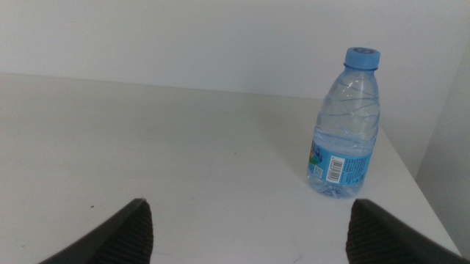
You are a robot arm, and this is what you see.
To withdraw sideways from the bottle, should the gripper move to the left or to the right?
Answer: left
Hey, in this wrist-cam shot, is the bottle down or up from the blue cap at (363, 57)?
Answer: down
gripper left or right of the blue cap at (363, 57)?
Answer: left
